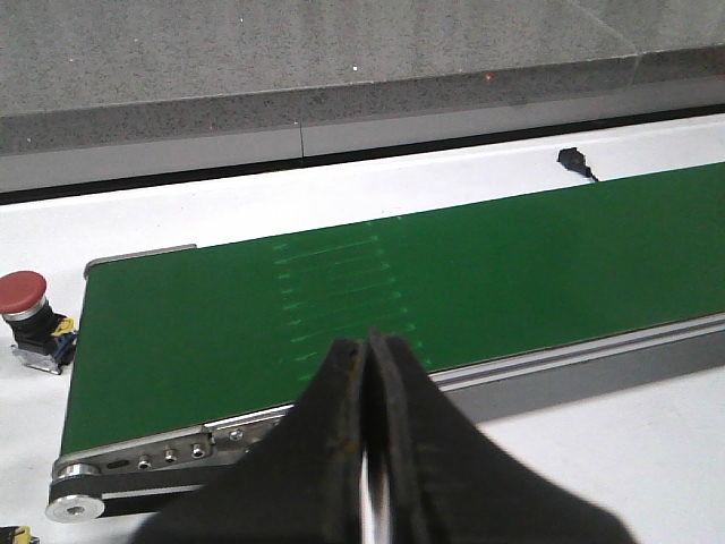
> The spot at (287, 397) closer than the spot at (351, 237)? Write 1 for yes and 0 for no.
1
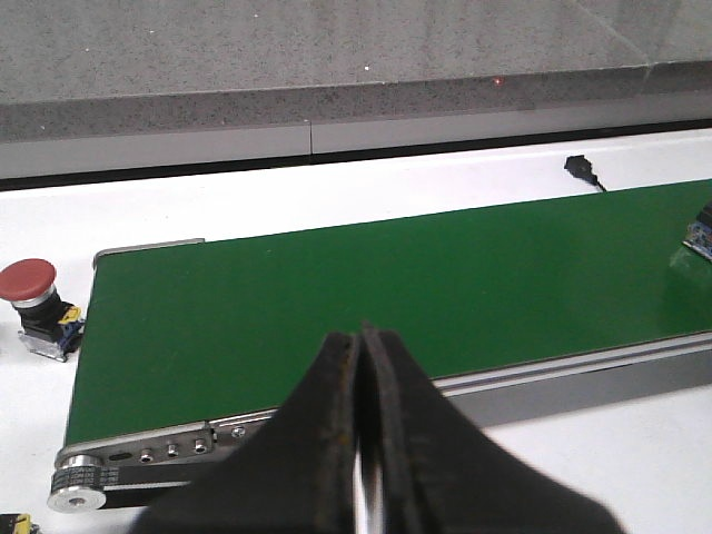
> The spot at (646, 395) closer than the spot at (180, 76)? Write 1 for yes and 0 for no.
1
